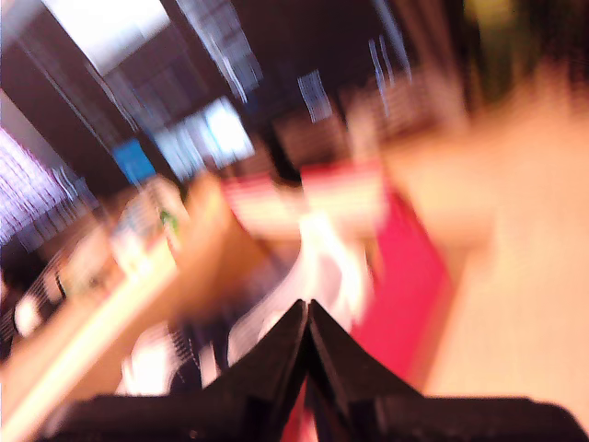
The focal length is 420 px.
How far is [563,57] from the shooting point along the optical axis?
0.414m

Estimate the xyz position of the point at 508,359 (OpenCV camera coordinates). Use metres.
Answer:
(0.131, 0.087, 0.264)

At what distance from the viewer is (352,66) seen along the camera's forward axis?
1.374 feet

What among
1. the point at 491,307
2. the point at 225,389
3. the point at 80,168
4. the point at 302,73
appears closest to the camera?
the point at 225,389

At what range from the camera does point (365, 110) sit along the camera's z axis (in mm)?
559

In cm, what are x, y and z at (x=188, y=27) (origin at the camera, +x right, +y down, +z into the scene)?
(-12.0, -20.8, 45.1)

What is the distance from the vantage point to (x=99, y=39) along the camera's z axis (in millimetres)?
498

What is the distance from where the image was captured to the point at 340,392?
0.262 feet

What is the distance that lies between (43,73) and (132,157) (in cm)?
15.4

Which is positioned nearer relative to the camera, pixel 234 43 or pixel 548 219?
pixel 548 219

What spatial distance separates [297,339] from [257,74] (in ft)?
1.333

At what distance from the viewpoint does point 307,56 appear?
42.7 cm

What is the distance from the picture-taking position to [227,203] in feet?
1.324

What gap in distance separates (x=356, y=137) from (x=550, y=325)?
36.8 cm

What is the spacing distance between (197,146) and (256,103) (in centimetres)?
12.1

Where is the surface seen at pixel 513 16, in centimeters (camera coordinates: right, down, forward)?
(18.6, -17.9, 36.6)

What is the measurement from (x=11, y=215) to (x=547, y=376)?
3.021 ft

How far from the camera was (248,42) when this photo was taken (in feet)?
1.441

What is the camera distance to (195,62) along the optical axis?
1.559ft

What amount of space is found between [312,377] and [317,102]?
1.265 feet

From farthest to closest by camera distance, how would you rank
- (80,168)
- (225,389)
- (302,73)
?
(80,168) > (302,73) > (225,389)

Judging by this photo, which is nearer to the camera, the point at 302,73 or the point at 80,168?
the point at 302,73
